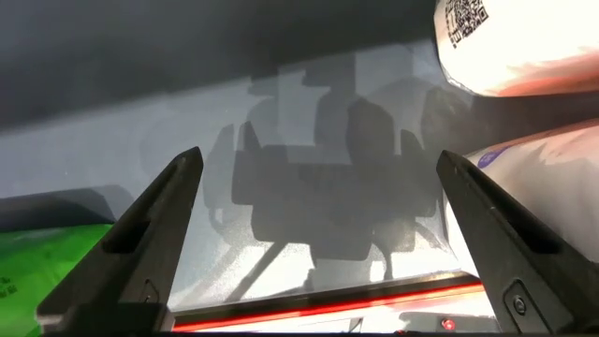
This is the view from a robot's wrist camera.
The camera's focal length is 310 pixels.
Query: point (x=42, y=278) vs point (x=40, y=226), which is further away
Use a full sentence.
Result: Between point (x=40, y=226) and point (x=42, y=278), the one that lies farther from the camera is point (x=40, y=226).
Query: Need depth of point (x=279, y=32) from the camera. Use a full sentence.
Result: The z-distance from the camera to point (x=279, y=32) is 0.192m.
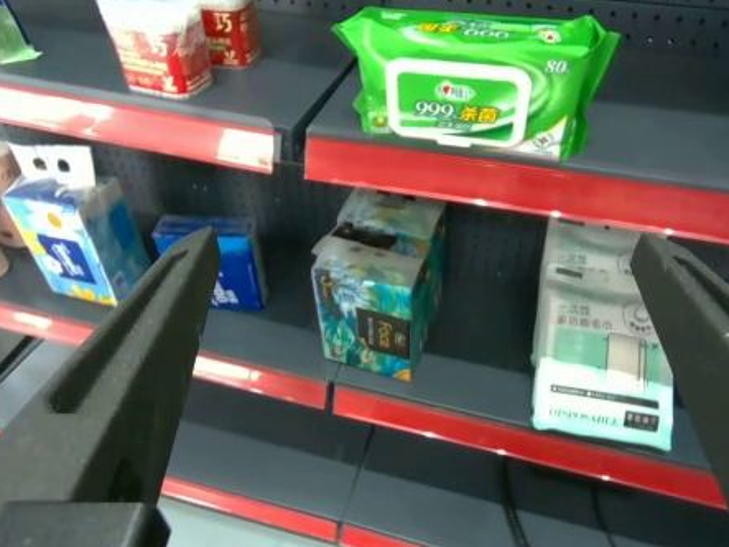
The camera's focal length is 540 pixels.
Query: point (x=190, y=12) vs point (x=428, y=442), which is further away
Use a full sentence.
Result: Between point (x=428, y=442) and point (x=190, y=12), the one that lies farther from the camera is point (x=428, y=442).
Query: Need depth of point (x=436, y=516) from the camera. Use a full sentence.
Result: The z-distance from the camera to point (x=436, y=516) is 0.969m.
